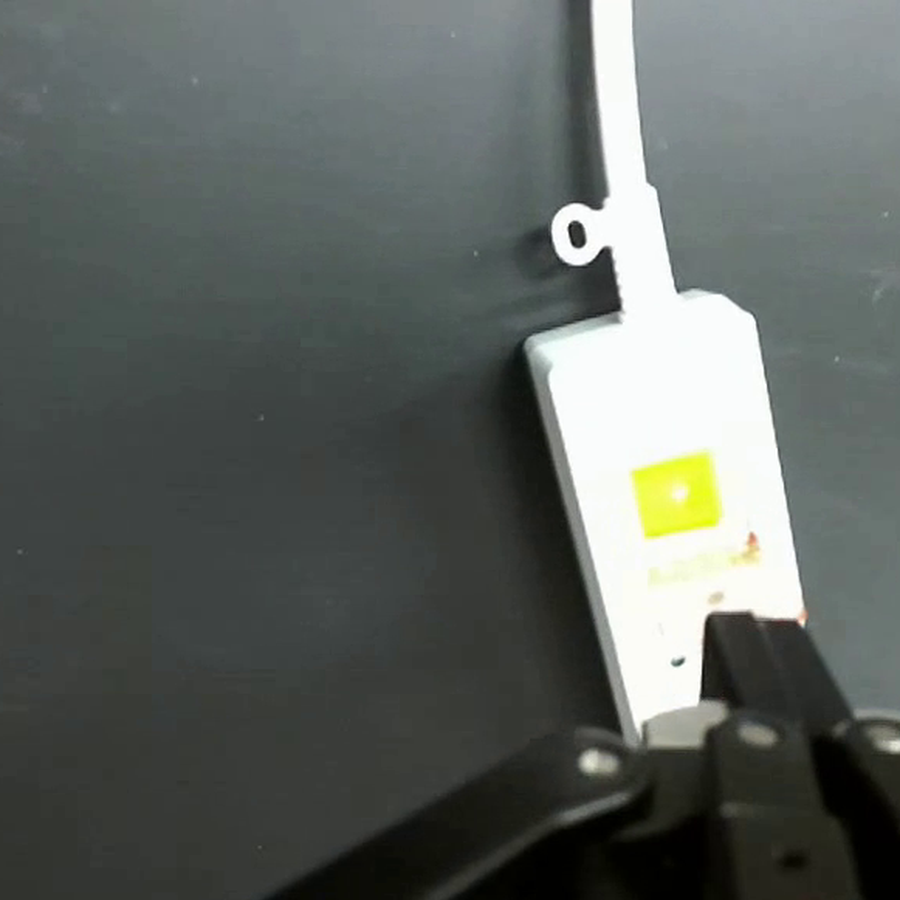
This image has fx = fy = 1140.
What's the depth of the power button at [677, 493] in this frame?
27.2 centimetres
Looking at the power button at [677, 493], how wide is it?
2.0 centimetres
